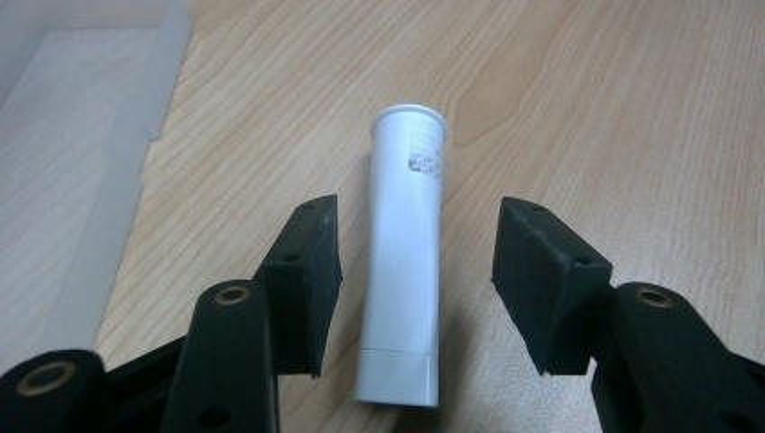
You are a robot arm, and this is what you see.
<question>width of the white plastic tube in millimetres? No need to be exact.</question>
<answer>19</answer>
<question>Tell me the distance from the camera to the pale sheet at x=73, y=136. [millimetres] No need to be exact.</question>
<answer>154</answer>
<question>Could you estimate how far the white plastic tube is from the camera in millimetres? No need to be exact.</question>
<answer>111</answer>
